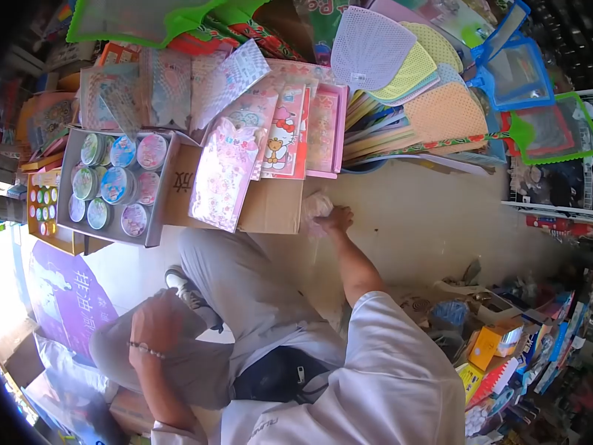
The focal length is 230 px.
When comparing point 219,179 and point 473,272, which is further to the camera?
point 473,272

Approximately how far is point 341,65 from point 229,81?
0.220m

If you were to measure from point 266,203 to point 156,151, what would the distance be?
0.821ft

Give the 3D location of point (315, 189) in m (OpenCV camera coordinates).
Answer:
(0.063, -0.112, 0.770)

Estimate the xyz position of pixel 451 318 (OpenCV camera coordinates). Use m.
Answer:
(0.491, 0.314, 0.562)

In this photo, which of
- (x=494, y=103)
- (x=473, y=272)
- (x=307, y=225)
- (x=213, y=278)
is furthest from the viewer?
(x=473, y=272)

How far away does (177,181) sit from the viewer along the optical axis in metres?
0.425

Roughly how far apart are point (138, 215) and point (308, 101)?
1.304 ft

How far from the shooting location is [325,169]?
0.442 m

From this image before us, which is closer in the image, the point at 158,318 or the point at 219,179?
the point at 158,318

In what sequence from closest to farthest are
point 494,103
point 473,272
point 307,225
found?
point 494,103
point 307,225
point 473,272

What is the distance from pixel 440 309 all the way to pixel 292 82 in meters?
0.756

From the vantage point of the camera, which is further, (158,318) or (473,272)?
(473,272)

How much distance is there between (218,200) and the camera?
41.7 centimetres

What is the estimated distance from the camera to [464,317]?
555mm

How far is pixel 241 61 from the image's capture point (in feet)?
1.051

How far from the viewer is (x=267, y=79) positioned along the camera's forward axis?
0.375 m

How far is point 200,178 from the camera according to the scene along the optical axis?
1.347ft

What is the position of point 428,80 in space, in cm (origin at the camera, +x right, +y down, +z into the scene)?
(25.0, -27.5, 32.2)

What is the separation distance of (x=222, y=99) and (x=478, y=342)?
0.951 m

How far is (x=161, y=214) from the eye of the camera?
0.387 metres

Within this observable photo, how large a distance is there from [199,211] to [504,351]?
40.57 inches

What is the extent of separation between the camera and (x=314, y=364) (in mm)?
345
